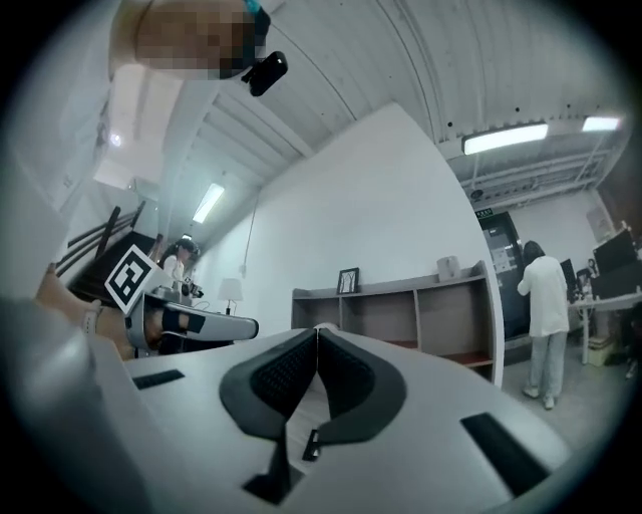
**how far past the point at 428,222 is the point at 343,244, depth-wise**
around 26.3 cm

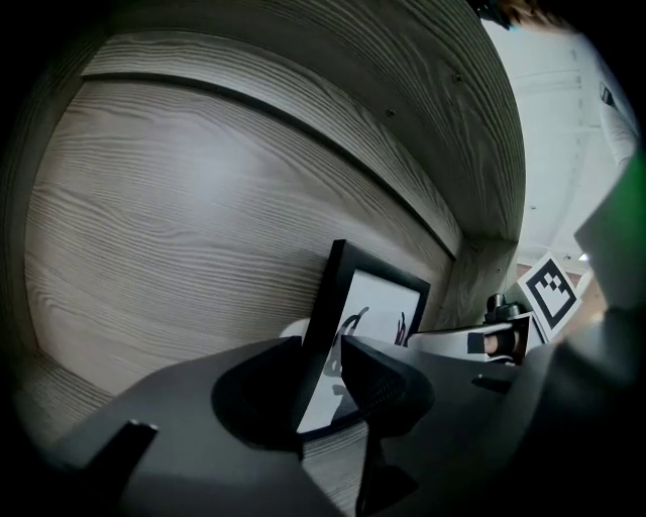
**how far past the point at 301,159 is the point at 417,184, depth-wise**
around 4.8 cm

